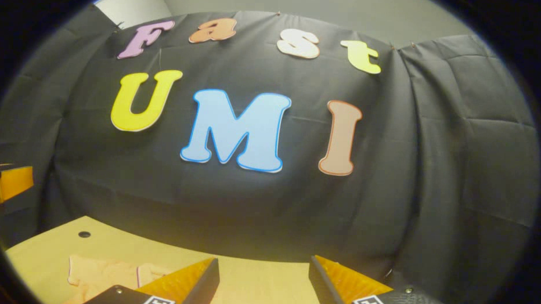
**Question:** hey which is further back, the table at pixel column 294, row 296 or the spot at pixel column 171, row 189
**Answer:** The spot at pixel column 171, row 189

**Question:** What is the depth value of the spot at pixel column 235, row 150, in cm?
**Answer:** 60.4 centimetres

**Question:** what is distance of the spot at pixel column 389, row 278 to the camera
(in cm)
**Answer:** 49.3 centimetres

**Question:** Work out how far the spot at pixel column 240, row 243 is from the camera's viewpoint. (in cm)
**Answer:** 55.6 centimetres

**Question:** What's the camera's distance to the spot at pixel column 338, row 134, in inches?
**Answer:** 24.6 inches

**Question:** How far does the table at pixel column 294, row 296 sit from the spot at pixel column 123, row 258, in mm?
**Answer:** 512 millimetres

